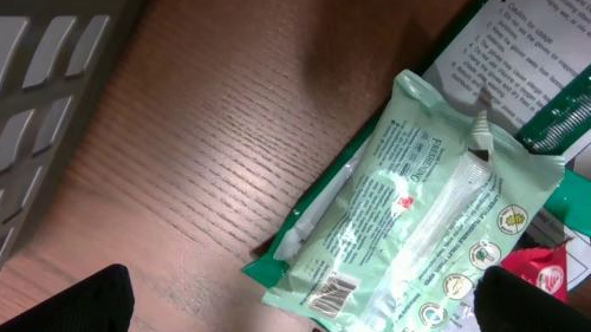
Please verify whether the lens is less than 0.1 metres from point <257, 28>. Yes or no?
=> no
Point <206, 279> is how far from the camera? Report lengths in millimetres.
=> ~230 millimetres
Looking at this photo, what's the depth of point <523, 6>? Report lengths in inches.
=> ~6.1 inches
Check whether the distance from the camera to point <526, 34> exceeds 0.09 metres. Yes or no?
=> yes
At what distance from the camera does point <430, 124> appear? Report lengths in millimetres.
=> ~159 millimetres
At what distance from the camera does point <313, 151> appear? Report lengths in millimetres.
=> ~197 millimetres
